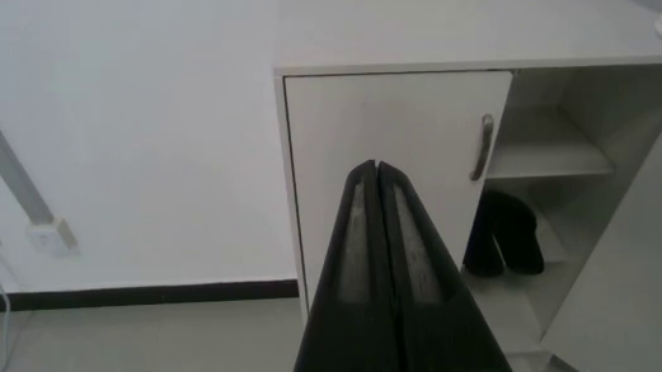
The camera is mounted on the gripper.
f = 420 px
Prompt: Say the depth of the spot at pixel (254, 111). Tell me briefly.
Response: 0.751 m or so.

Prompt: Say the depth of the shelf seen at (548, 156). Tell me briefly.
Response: 0.631 m or so.

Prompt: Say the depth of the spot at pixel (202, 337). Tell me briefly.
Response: 1.000 m or so.

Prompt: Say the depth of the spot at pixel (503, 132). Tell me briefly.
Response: 0.692 m or so.

